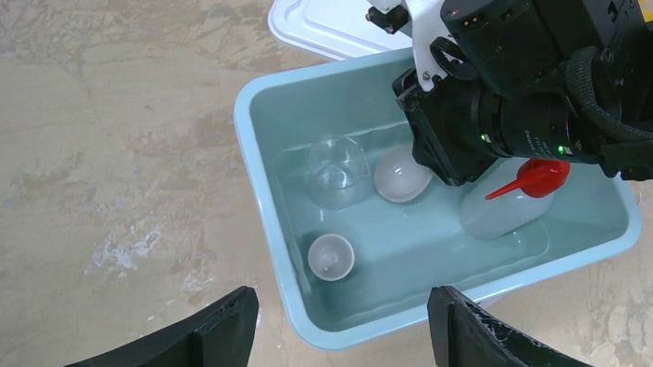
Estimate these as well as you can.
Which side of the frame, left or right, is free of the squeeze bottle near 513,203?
left
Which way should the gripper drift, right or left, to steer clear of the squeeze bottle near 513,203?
left
